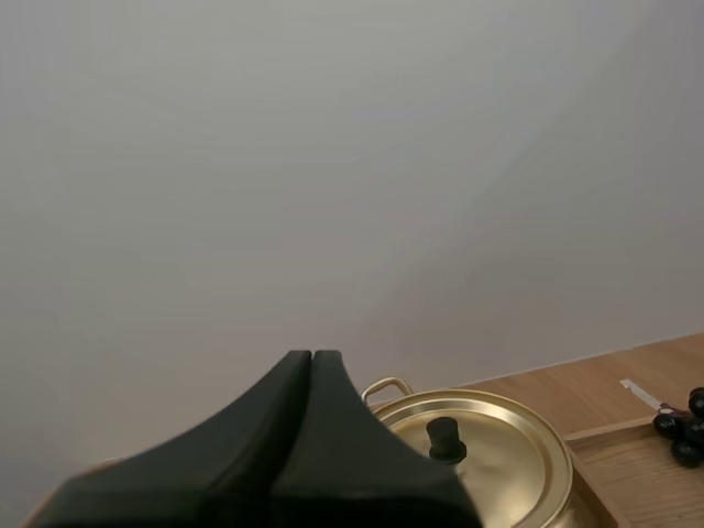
Which of point (624,164) and the pot near (484,455) is at the greater distance from the camera? Reply in plain English. Between the pot near (484,455) and point (624,164), the one that lies farther from the camera is point (624,164).
What's the distance to point (290,251) from the camera position in centimetres? Round it. Reply in plain English. The camera sees point (290,251) at a depth of 47 cm.
distance from camera to point (244,163) in centimetres? Round it. Reply in plain English. The distance from the camera to point (244,163) is 44 cm.
Quick one: depth of point (634,393) in centimetres? Round it. Reply in plain English. The depth of point (634,393) is 45 cm.
